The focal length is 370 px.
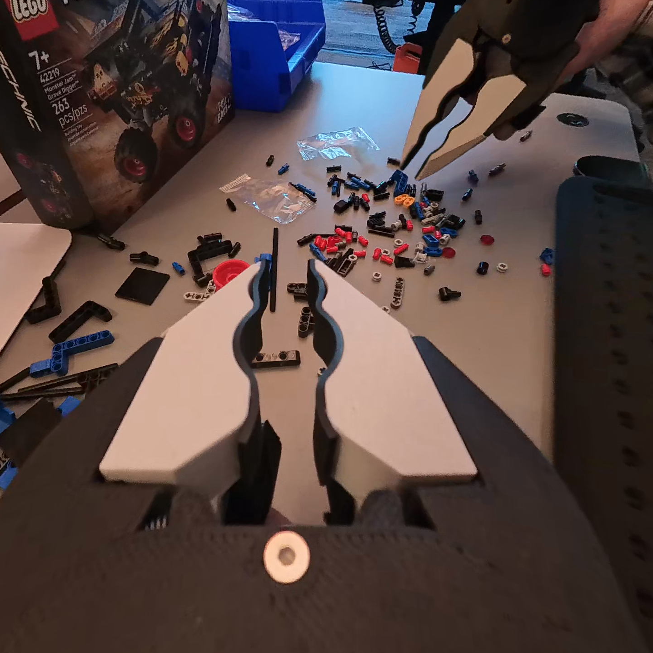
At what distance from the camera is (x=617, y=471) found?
20.9 cm

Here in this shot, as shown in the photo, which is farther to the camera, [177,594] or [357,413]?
[357,413]

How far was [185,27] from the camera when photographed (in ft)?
1.019

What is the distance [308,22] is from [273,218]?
41.3 cm

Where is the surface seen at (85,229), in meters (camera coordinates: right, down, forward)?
(-0.224, -0.091, 0.311)

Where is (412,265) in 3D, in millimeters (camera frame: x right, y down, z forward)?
(69, -53, 311)

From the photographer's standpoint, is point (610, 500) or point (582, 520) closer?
point (582, 520)

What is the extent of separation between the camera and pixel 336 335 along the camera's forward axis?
0.097m

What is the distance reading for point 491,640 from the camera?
4.7 cm

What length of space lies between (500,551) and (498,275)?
28.8 centimetres

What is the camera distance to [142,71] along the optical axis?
282mm

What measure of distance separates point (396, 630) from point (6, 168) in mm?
545

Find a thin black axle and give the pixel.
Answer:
(274, 268)

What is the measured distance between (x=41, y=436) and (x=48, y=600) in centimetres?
21.0

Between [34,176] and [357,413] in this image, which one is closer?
[357,413]

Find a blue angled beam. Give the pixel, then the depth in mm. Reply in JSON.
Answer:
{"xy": [75, 351], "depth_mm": 244}

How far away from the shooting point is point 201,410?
0.074m

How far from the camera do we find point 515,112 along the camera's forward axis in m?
0.283

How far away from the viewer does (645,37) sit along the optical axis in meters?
0.285
